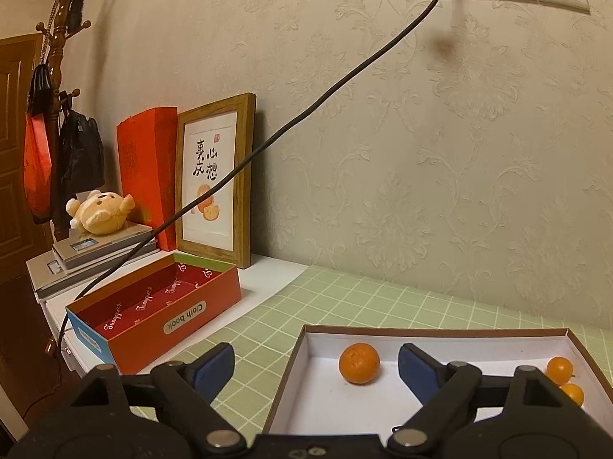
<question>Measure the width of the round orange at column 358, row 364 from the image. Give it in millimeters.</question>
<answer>44 millimeters</answer>
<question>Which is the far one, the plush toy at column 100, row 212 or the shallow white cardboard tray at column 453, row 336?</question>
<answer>the plush toy</answer>
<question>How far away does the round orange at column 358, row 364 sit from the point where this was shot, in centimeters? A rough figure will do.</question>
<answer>31 centimeters</answer>
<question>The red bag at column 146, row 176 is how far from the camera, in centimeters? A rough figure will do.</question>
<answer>69 centimeters</answer>
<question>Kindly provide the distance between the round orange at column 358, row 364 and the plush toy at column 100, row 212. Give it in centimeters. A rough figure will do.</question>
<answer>73 centimeters</answer>
